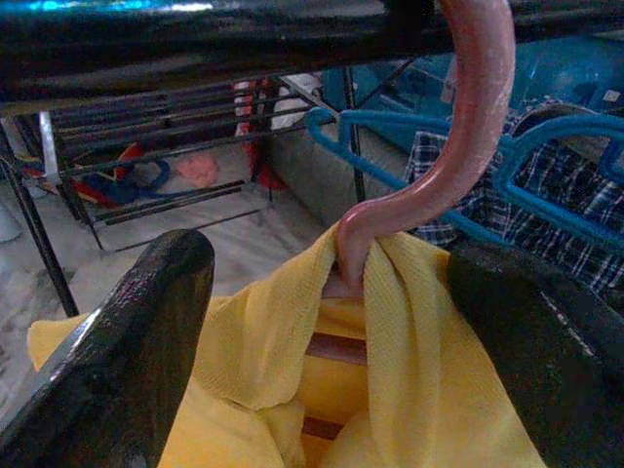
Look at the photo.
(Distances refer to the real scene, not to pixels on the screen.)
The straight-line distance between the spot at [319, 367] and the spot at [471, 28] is 3.5 inches.
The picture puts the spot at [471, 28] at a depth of 2.4 inches.
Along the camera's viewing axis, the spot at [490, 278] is 3.2 inches out.
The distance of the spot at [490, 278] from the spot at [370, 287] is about 1.0 inches.
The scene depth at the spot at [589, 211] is 12.8 inches.
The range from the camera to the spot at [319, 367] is 4.4 inches.
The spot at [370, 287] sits 3.4 inches from the camera.
